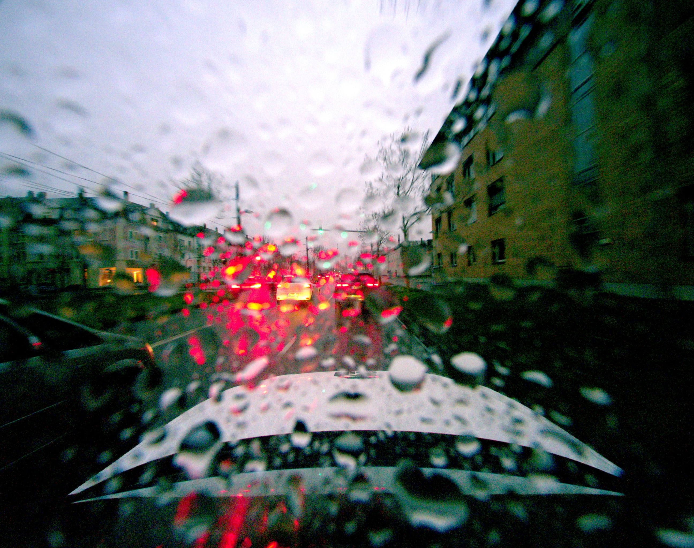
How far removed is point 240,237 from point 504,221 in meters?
18.1

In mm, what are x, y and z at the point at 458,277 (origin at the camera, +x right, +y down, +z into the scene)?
(9628, 462, 23469)

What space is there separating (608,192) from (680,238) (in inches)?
109

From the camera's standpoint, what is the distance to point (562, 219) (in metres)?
11.7

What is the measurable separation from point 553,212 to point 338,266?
10.6 meters

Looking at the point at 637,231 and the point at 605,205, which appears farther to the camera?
the point at 605,205

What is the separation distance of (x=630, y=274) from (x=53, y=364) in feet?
45.1

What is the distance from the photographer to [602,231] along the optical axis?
9.86 m

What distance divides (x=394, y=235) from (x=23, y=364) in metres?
27.9

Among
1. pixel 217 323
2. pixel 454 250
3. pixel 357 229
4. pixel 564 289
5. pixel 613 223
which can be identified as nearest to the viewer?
pixel 217 323

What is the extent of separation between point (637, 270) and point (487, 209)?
33.6 ft

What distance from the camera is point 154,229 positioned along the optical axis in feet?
171

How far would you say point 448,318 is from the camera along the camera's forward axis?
726 centimetres

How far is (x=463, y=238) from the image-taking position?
22.0 meters

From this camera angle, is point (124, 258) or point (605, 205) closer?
point (605, 205)

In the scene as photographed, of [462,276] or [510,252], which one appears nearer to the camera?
[510,252]

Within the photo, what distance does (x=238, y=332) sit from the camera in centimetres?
705

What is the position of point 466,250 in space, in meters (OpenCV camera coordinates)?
(9.51, -1.78, 21.57)

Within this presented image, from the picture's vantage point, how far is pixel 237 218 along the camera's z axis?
63.9 ft

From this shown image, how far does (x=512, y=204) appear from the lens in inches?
600

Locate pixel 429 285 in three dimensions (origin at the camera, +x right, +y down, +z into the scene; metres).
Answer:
(6.32, 1.07, 21.02)

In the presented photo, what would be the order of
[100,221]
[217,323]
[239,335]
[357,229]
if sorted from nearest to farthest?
[239,335], [217,323], [357,229], [100,221]

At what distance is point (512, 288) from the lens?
14908 mm
